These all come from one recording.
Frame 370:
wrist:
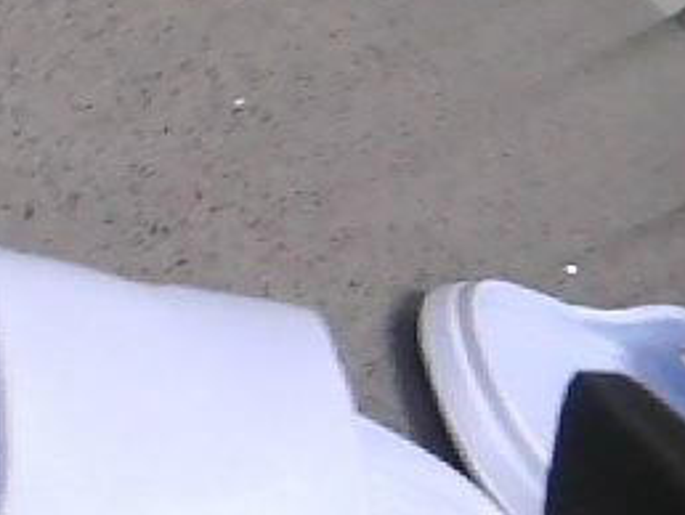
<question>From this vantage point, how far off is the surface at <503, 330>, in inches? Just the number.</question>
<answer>16.2</answer>
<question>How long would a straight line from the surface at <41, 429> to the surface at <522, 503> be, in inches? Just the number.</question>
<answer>7.6</answer>
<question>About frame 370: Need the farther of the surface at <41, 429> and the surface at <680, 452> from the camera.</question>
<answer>surface at <41, 429></answer>
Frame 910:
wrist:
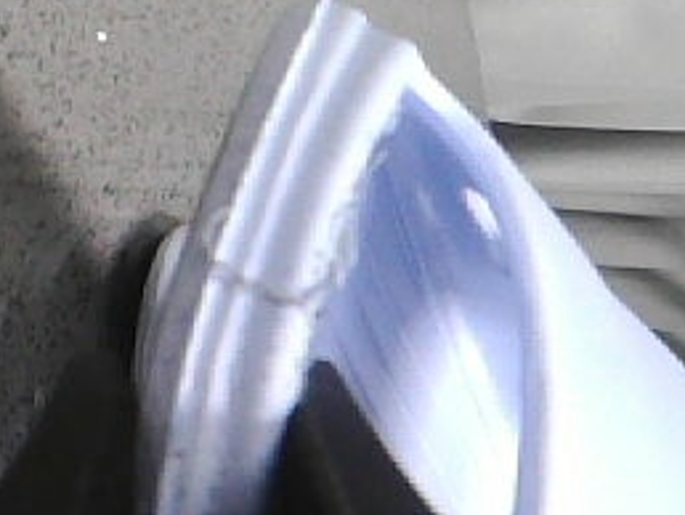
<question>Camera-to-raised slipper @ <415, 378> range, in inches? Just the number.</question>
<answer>6.6</answer>
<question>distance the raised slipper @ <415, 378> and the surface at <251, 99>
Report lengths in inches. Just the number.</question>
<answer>2.3</answer>
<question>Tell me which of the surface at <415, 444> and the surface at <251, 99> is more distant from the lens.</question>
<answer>surface at <415, 444></answer>
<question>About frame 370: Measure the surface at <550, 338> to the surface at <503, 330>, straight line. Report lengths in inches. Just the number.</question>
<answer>1.4</answer>
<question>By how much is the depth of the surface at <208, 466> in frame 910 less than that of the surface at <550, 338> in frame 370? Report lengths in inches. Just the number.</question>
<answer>13.4</answer>
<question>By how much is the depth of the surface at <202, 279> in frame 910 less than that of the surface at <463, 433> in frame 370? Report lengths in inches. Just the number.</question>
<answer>10.9</answer>
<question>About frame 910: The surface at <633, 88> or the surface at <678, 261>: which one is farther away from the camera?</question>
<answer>surface at <678, 261></answer>
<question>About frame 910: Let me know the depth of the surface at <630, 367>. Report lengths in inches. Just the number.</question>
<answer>6.7</answer>
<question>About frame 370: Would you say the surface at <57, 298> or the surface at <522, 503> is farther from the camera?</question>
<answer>surface at <522, 503></answer>
